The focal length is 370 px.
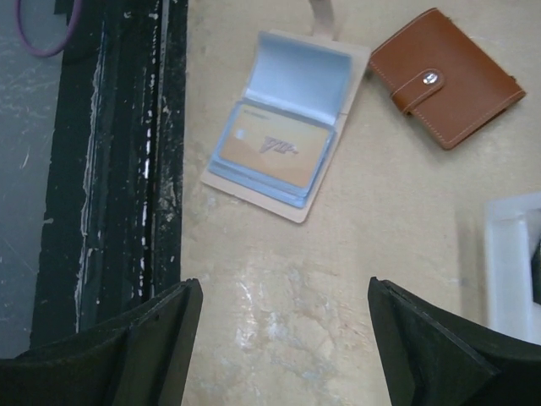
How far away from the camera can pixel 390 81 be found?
11.60 inches

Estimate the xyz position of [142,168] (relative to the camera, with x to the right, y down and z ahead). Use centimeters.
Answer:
(-12.3, -3.3, 36.0)

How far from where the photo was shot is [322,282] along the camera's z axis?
0.973 feet

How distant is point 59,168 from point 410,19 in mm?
366

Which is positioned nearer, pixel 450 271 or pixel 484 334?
pixel 484 334

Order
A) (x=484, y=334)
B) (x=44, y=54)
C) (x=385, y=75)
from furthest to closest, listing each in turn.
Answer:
(x=44, y=54), (x=385, y=75), (x=484, y=334)

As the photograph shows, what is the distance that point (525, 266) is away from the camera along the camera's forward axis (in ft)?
0.721

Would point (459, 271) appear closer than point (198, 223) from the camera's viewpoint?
Yes

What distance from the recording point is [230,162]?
0.326 metres

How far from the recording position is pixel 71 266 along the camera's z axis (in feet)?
1.164

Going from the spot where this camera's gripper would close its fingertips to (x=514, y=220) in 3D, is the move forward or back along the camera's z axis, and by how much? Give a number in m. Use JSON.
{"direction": "forward", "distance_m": 0.079}

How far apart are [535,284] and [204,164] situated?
0.285 metres

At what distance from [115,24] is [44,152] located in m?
0.155

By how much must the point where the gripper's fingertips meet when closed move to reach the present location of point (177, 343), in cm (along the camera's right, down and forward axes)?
(-3.5, 1.7, -3.0)

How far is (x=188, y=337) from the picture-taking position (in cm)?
13.0

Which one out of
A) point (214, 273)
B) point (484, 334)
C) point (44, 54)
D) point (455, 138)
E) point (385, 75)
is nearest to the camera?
point (484, 334)

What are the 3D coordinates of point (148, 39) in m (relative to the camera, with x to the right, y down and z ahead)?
(-0.127, -0.170, 0.389)

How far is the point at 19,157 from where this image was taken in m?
0.397

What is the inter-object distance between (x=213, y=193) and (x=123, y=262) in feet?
0.346

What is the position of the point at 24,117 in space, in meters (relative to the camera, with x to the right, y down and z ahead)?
(-0.264, -0.092, 0.406)

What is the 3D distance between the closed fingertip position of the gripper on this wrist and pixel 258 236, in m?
0.172

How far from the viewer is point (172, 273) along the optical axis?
1.100 ft

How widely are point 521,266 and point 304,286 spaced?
0.508 feet

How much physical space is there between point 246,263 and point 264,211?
4.7cm

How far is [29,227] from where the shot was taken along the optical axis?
1.232ft

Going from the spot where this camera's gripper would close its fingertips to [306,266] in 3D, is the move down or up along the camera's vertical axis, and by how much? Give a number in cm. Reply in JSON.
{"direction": "down", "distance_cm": 2.4}

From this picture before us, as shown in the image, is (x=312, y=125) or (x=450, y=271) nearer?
(x=450, y=271)
